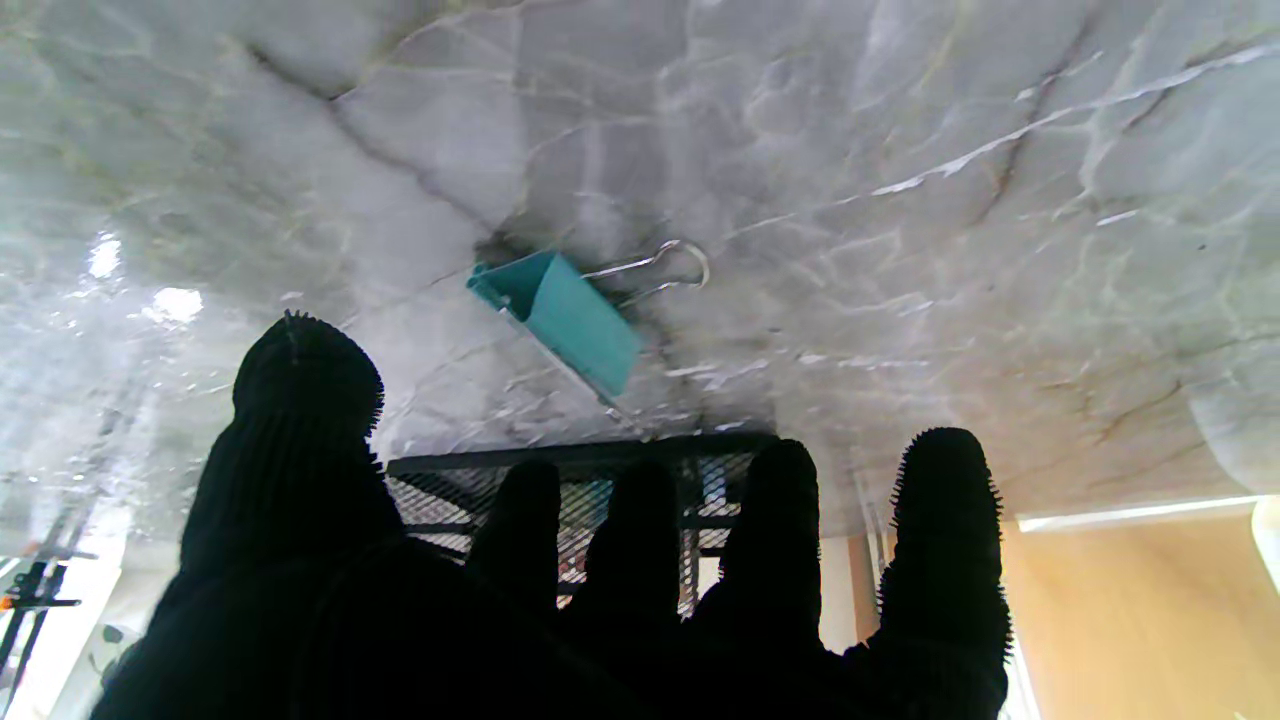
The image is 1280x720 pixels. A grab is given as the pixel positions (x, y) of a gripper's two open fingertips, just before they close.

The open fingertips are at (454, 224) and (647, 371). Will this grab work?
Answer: Yes

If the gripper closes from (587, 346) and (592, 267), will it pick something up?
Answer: No

